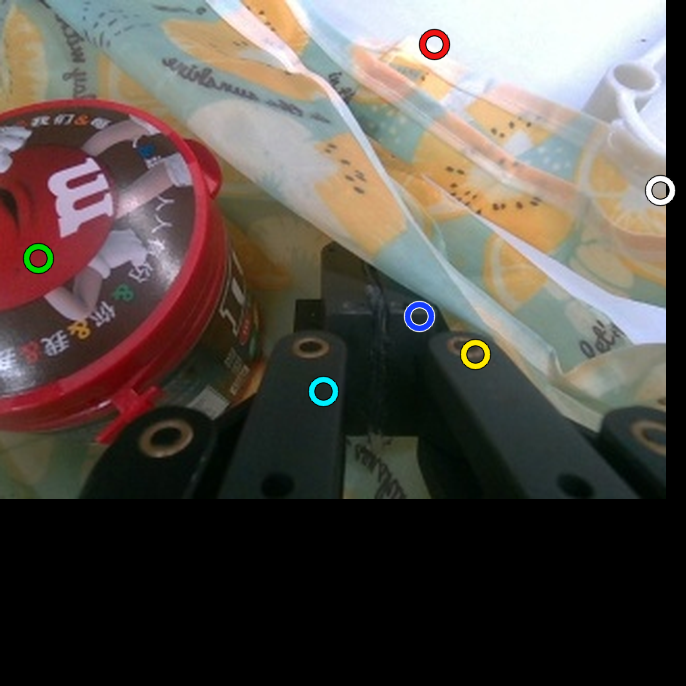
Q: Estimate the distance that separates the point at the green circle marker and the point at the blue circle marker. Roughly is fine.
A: The point at the green circle marker and the point at the blue circle marker are 7 cm apart.
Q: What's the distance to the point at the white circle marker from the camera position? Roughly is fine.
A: The distance from the camera to the point at the white circle marker comes out to 12 cm.
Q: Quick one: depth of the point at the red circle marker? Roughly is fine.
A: The point at the red circle marker appears at a camera distance of 21 cm.
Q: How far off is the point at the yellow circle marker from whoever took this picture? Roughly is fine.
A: The range from the camera to the point at the yellow circle marker is 7 cm.
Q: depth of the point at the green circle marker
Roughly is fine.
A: The depth at the point at the green circle marker is 7 cm.
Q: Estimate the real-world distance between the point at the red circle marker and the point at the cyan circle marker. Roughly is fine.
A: Between the point at the red circle marker and the point at the cyan circle marker, the distance is 19 cm.
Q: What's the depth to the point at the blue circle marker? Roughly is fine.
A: Relative to the camera, the point at the blue circle marker sits at a depth of 8 cm.
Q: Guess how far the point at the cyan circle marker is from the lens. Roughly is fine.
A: In this image, the depth of the point at the cyan circle marker is roughly 6 cm.
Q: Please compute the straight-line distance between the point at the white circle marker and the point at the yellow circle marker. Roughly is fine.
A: As the crow flies, the point at the white circle marker to the point at the yellow circle marker is 8 cm.
